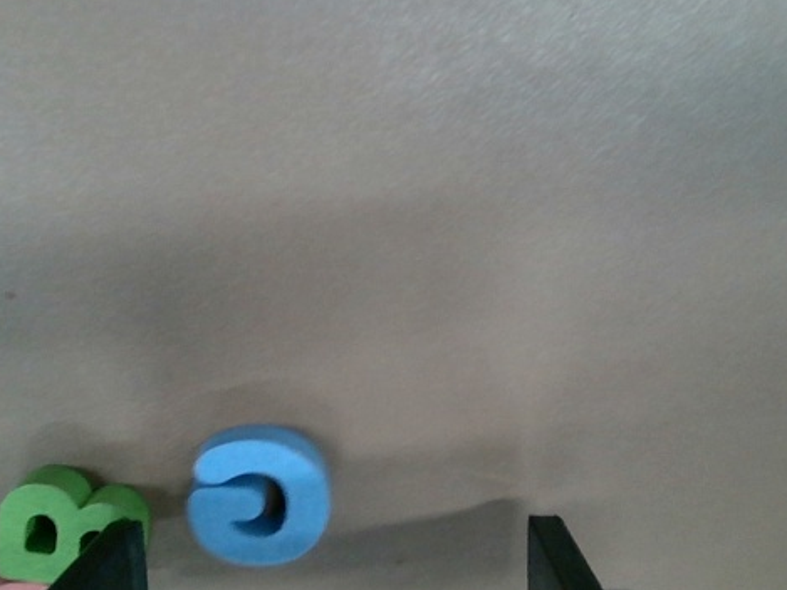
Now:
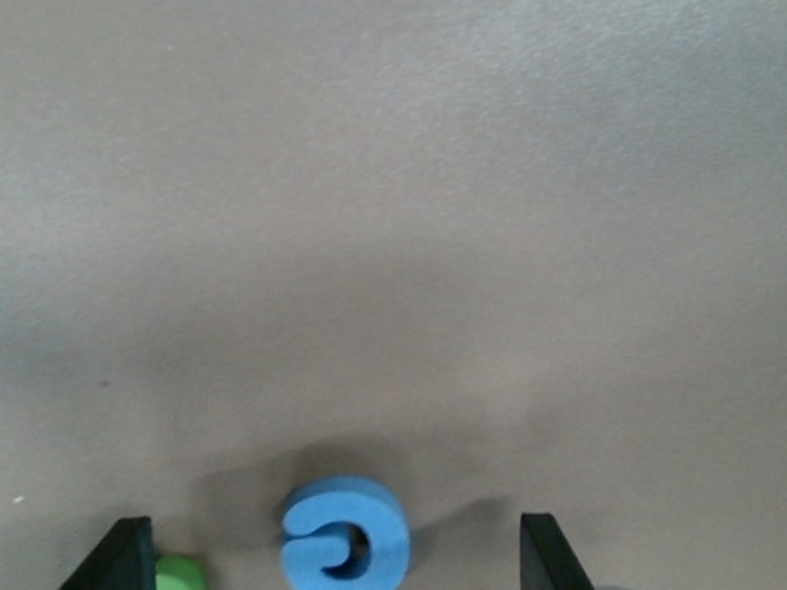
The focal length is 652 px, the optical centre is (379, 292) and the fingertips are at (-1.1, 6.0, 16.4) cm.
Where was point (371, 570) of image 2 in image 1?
[285, 528]
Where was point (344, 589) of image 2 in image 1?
[254, 545]
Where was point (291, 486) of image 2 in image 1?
[208, 430]
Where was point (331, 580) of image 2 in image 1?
[240, 535]
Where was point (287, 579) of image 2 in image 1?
[193, 529]
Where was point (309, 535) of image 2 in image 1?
[221, 484]
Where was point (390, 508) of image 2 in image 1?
[313, 464]
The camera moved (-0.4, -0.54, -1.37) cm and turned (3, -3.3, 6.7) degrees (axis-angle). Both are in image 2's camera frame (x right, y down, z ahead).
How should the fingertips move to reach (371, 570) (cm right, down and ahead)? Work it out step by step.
In image 1: (285, 528)
Lens distortion: small
Without the rotation = (285, 528) rotated by (-3, 3.3, -6.7) degrees = (352, 573)
Disparity in x = 352 - 371 = -19 px
Pixels from centre = 352 - 379 = -27 px
Depth = (focal length · move right - pixels from centre · move ahead) / disparity = (652 · (-0.4) - (-27) · (-1.37)) / (-19) = (-260.8 - 36.99) / (-19) = -297.79 / (-19) = 15.7 cm
Right of the camera = (x - centre x) · depth / focal length = (371 - 379) · 15.7 / 652 = -0.2 cm
Down from the camera = (y - centre y) · depth / focal length = (570 - 292) · 15.7 / 652 = 6.7 cm
From the fingertips = (right, down, depth) - fingertips = (-0.2, 6.7, 15.7) - (-1.1, 6.0, 16.4) = (0.9, 0.7, -0.7) cm
Would the fingertips close on that exact spot? yes
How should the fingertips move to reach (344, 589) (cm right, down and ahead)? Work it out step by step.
In image 1: (254, 545)
Lens distortion: small
Without the rotation = (254, 545) rotated by (-3, 3.3, -6.7) degrees = (323, 594)
Disparity in x = 323 - 344 = -21 px
Pixels from centre = 323 - 379 = -56 px
Depth = (focal length · move right - pixels from centre · move ahead) / disparity = (652 · (-0.4) - (-56) · (-1.37)) / (-21) = (-260.8 - 76.72) / (-21) = -337.52 / (-21) = 16.1 cm
Right of the camera = (x - centre x) · depth / focal length = (344 - 379) · 16.1 / 652 = -0.9 cm
Down from the camera = (y - centre y) · depth / focal length = (589 - 292) · 16.1 / 652 = 7.3 cm
From the fingertips = (right, down, depth) - fingertips = (-0.9, 7.3, 16.1) - (-1.1, 6.0, 16.4) = (0.2, 1.3, -0.3) cm
Would the fingertips close on that exact spot? maybe
